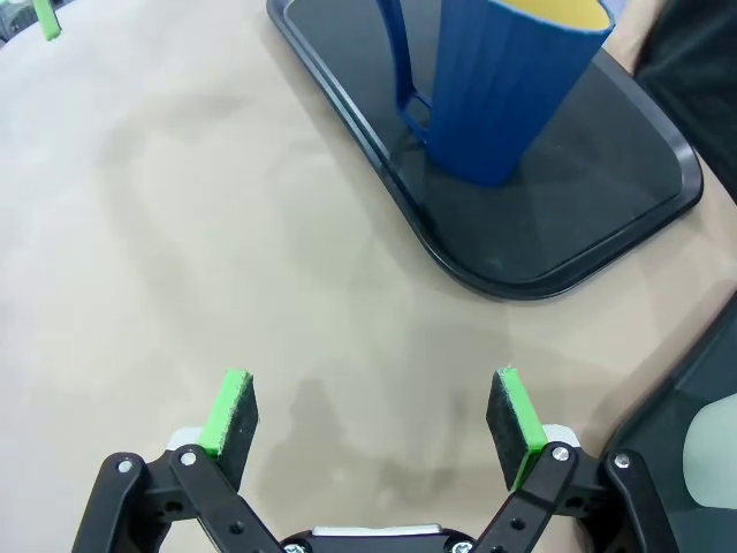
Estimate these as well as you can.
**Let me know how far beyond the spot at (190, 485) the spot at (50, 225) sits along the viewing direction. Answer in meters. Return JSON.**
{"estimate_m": 0.13}

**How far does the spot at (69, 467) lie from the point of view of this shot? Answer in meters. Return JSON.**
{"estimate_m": 0.16}

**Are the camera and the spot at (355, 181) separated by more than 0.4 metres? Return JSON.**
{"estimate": false}

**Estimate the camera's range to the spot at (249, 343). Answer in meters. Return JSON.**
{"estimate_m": 0.19}

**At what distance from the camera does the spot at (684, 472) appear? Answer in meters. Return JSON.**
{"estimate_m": 0.17}

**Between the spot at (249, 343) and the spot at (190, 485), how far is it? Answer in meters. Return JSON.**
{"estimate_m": 0.12}

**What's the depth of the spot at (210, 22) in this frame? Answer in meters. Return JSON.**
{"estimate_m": 0.29}

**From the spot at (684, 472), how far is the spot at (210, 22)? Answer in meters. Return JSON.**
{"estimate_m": 0.48}

